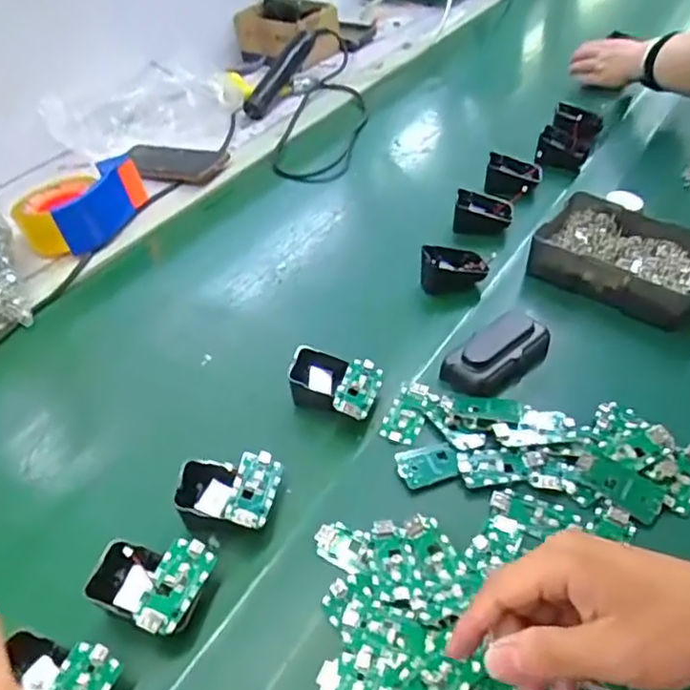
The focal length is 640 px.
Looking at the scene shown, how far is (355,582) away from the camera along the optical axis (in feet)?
1.382

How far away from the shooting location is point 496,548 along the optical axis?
436 mm

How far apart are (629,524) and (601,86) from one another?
83.3cm

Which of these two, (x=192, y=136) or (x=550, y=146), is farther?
(x=192, y=136)

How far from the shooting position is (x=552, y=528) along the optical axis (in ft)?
1.510

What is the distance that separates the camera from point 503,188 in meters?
0.821

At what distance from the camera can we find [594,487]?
0.477m

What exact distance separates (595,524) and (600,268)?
0.275m

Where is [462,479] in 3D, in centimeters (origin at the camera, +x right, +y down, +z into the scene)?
(8.9, 10.3, 48.5)

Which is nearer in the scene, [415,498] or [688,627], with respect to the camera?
[688,627]

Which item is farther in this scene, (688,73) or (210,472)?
(688,73)

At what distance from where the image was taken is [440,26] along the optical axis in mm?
1337

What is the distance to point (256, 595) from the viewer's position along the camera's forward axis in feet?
1.444

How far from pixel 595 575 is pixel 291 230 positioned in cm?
57.6

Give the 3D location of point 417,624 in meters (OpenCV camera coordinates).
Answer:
(0.045, 0.174, 0.395)

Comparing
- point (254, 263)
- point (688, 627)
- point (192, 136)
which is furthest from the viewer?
point (192, 136)

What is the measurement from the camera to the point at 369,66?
1.192 metres

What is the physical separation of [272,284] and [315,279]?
5.2cm

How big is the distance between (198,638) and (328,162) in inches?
26.22

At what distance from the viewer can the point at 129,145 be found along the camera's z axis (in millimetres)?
953

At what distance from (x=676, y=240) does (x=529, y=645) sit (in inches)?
20.87

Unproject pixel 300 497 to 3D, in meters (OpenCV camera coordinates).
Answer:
(-0.035, 0.118, 0.491)

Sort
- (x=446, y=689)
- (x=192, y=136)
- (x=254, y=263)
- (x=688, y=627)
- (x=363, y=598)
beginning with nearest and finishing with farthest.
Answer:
1. (x=688, y=627)
2. (x=446, y=689)
3. (x=363, y=598)
4. (x=254, y=263)
5. (x=192, y=136)
